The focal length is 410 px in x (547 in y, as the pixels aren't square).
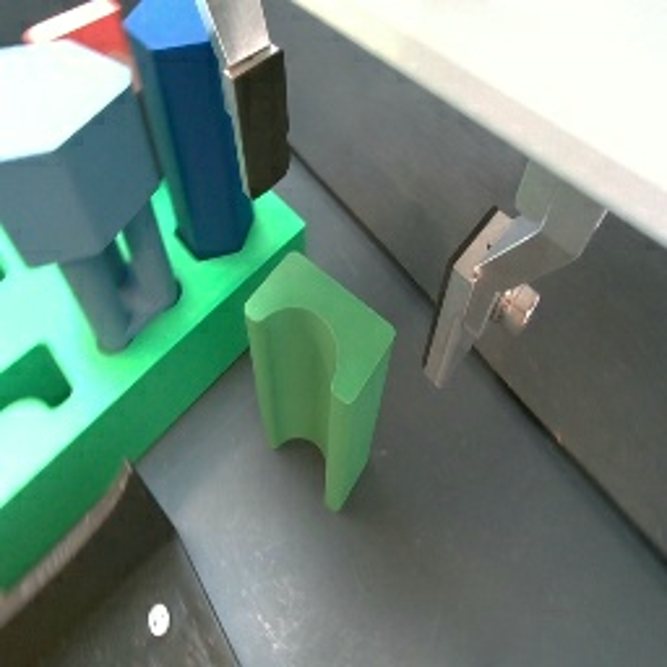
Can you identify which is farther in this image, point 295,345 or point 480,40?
point 295,345

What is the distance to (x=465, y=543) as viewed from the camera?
23.3 centimetres

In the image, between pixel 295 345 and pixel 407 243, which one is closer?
pixel 295 345

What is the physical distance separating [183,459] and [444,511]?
0.160 meters

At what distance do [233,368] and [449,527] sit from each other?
0.158 m

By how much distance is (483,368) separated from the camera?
0.285m

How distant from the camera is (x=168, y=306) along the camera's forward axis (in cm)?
23.8

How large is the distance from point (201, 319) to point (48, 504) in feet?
0.347

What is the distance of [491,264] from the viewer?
0.110 meters

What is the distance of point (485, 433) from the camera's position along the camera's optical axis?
264mm

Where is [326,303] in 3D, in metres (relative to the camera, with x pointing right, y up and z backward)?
(0.000, 0.010, -0.180)

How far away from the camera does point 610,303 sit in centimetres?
23.8

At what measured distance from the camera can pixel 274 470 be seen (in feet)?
0.819

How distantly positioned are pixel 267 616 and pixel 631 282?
0.813 ft

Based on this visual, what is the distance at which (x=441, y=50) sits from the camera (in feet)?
0.265

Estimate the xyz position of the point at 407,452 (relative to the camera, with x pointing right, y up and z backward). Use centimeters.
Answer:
(5.2, -5.6, -25.7)

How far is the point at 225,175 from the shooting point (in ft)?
0.745

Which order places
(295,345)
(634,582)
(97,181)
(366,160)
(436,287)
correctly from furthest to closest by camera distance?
1. (366,160)
2. (436,287)
3. (634,582)
4. (295,345)
5. (97,181)

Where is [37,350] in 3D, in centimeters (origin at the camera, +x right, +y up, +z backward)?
(-16.4, -0.7, -22.9)

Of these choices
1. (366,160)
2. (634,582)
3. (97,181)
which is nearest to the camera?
(97,181)

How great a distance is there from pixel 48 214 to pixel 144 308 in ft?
0.255

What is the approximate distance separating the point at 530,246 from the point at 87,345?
0.225 metres

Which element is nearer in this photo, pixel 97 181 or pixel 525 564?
pixel 97 181
